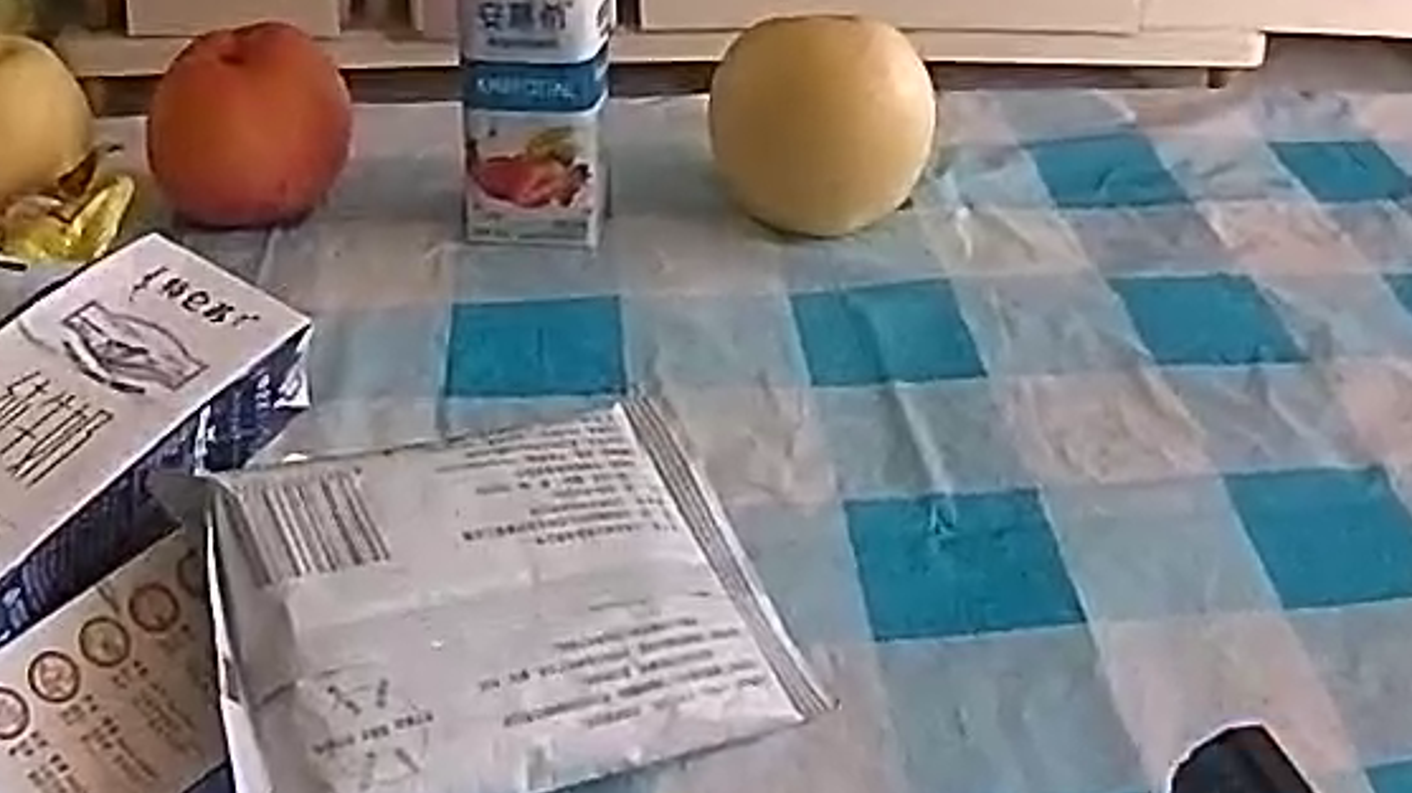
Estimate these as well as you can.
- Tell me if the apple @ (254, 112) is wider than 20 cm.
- no
